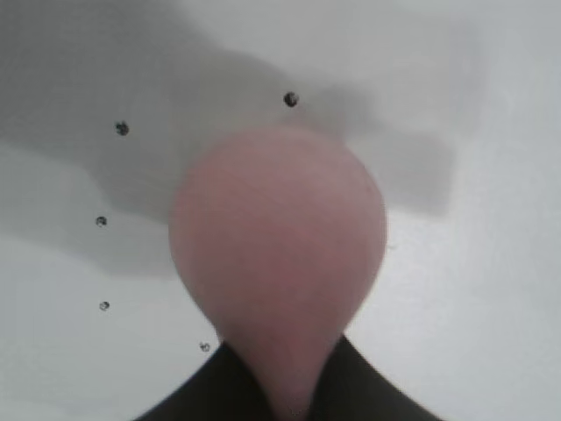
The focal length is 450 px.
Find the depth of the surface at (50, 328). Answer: 5.7 inches.
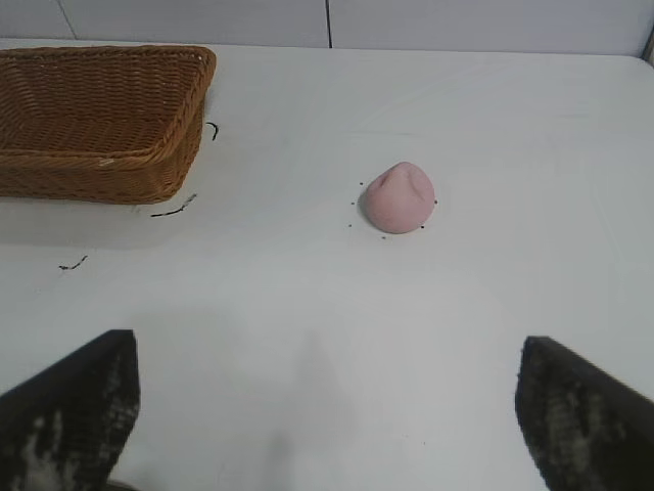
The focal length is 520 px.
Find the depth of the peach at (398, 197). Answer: 17.9 inches.
